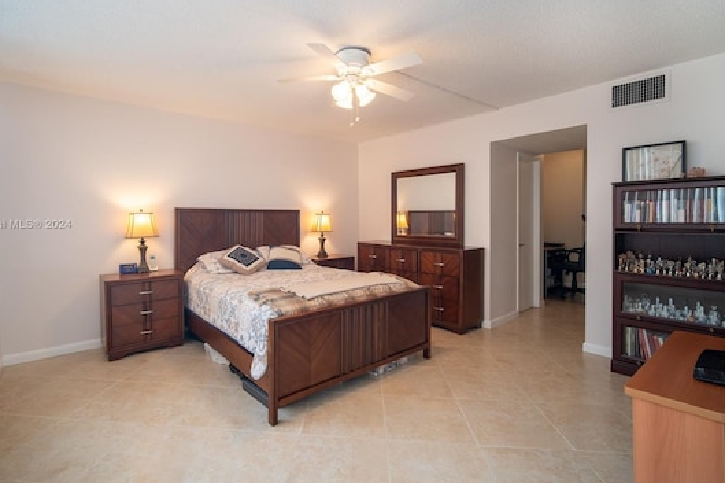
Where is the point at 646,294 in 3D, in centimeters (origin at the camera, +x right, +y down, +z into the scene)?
(245, 45, 336)

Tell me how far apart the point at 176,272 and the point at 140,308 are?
51cm

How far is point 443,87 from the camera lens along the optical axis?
349cm

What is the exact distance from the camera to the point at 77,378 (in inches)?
115

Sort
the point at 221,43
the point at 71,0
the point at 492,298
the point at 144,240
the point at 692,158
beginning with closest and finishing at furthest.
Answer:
the point at 71,0
the point at 221,43
the point at 692,158
the point at 144,240
the point at 492,298

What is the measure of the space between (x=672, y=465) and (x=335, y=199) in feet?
15.9

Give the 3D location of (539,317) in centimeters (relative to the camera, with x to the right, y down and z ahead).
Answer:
(240, 103, 520)

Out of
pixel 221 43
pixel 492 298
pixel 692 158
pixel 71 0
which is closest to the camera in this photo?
pixel 71 0

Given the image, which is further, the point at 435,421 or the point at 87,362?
the point at 87,362

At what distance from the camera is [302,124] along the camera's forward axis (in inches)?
185

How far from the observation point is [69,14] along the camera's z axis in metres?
2.01

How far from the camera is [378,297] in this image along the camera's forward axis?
315 centimetres

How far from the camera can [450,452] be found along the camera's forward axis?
2.22m

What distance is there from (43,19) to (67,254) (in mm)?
2257

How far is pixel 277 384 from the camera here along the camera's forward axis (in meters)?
2.43

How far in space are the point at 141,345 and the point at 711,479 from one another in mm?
4002

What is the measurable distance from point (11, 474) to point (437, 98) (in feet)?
14.2

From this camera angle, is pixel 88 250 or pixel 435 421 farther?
pixel 88 250

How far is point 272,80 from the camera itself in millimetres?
3109

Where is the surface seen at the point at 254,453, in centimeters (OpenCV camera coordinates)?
(-65, 124, 213)

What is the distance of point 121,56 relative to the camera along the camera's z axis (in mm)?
2584

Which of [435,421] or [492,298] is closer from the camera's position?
[435,421]

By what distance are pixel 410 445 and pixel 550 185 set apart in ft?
21.3
